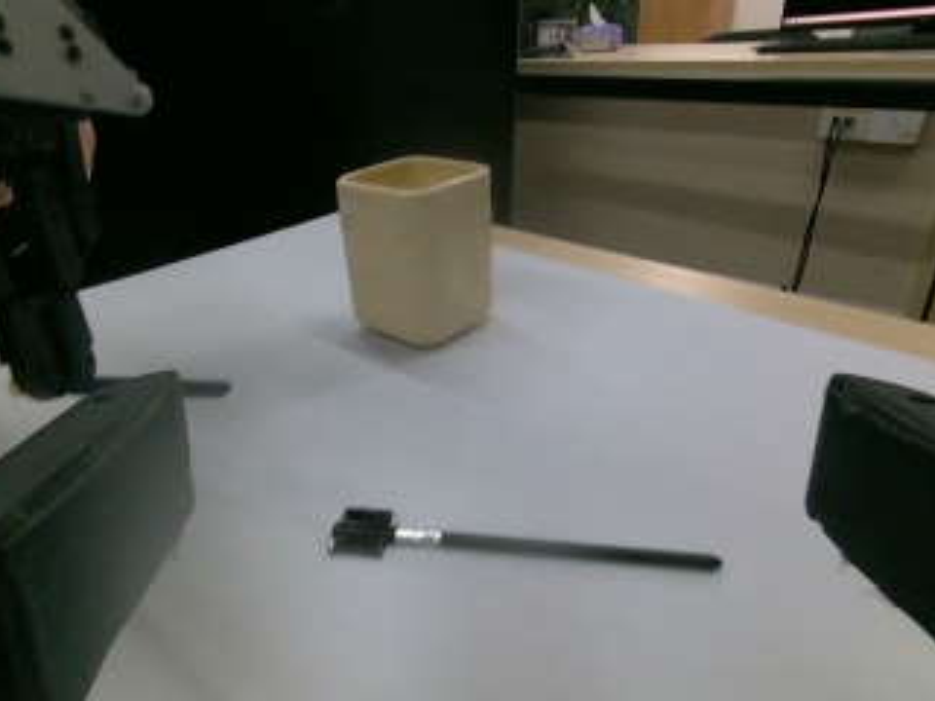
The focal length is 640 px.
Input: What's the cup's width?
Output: 0.096 m
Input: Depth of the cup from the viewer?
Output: 0.377 m
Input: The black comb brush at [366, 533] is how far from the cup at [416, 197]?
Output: 0.198 m
